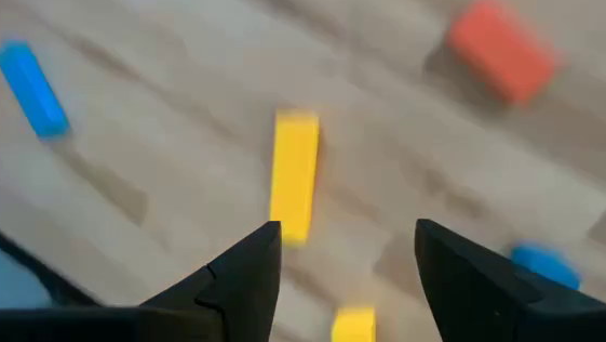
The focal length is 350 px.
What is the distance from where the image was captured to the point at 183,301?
0.200ft

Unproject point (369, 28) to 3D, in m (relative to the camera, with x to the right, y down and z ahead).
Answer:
(0.045, -0.095, 0.234)

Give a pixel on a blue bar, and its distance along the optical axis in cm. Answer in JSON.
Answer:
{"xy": [32, 87], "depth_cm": 31.4}

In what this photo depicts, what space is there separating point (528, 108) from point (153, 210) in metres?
0.30

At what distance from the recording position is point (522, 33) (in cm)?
19.4

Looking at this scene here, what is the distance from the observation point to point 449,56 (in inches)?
8.74

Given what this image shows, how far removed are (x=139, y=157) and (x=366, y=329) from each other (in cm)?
23.5

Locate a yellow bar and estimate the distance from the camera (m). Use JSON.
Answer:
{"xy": [294, 175], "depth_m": 0.254}

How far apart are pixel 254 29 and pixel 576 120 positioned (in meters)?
0.22

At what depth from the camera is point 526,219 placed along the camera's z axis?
0.23 m

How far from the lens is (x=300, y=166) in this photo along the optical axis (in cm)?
25.1

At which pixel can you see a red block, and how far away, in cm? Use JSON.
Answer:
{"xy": [503, 47], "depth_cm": 19.8}

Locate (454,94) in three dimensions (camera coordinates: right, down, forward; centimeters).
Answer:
(9.9, -5.0, 22.5)

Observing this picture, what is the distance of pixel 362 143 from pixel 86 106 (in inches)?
9.69

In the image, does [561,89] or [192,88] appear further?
[192,88]

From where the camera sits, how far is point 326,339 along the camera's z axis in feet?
0.94

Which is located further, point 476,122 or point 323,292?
point 323,292

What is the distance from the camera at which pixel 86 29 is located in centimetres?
30.2

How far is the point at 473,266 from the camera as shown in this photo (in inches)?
2.79

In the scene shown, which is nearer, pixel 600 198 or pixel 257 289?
pixel 257 289
